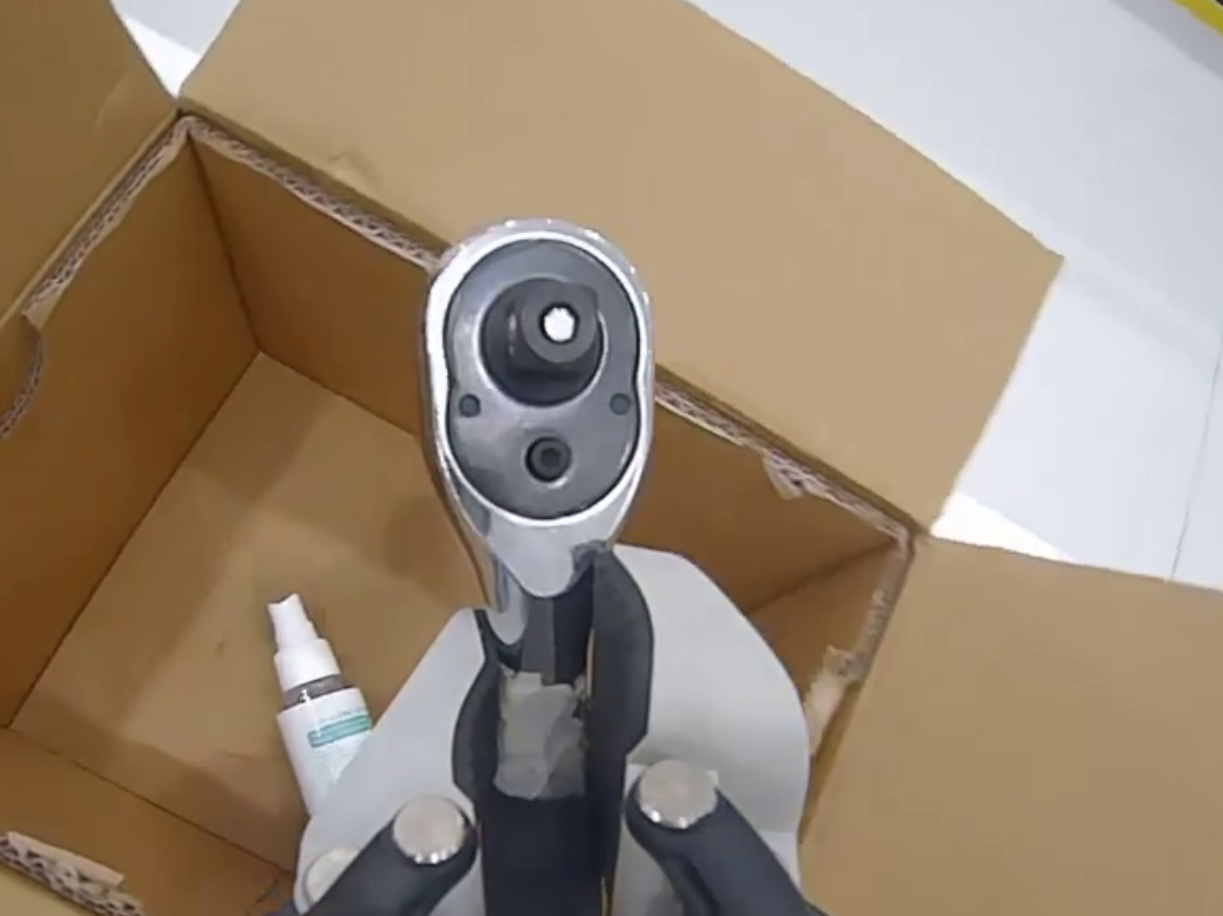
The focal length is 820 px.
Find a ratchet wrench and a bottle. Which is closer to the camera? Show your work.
Ratchet wrench: at (541, 399), depth: about 10.4 cm
Bottle: at (315, 699), depth: about 35.3 cm
Comparison: 10.4 < 35.3
Closer to the camera: ratchet wrench
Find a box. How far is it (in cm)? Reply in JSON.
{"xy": [602, 113], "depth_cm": 28.7}
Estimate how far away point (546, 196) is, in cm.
28.2
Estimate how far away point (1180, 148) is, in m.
1.562
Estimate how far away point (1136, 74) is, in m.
1.582
